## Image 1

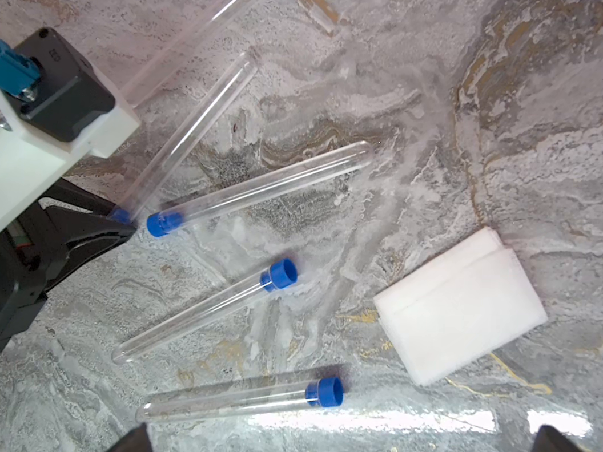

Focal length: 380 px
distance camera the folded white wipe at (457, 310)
About 19.5 centimetres.
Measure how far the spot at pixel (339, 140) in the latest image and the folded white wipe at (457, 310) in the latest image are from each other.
About 11.2 centimetres.
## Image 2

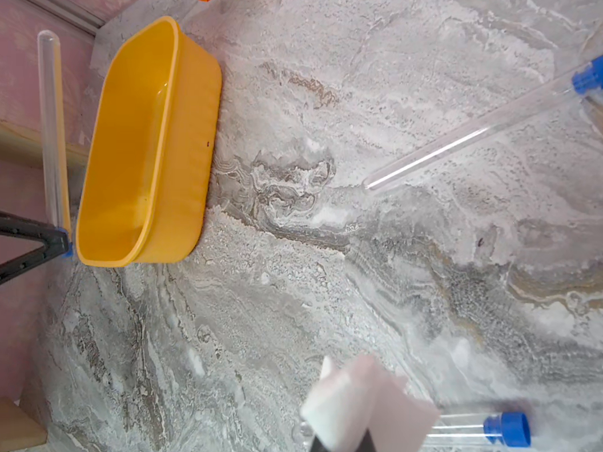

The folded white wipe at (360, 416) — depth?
About 8.5 centimetres.
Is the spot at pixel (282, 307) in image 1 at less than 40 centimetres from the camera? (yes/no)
Yes.
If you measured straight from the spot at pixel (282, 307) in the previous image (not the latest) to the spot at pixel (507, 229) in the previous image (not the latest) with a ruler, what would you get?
About 14.0 centimetres.
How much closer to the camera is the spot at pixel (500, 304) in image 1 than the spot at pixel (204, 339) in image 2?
19.7 centimetres.
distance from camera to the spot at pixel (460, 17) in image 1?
About 19.8 centimetres.
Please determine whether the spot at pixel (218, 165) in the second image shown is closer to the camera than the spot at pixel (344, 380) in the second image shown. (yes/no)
No.
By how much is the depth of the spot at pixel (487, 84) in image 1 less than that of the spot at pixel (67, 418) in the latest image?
35.4 centimetres.
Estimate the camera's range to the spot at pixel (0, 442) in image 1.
About 37.2 centimetres.
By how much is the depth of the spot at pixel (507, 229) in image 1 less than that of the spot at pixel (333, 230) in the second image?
10.7 centimetres.
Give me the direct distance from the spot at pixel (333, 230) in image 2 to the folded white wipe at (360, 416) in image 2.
About 21.9 centimetres.
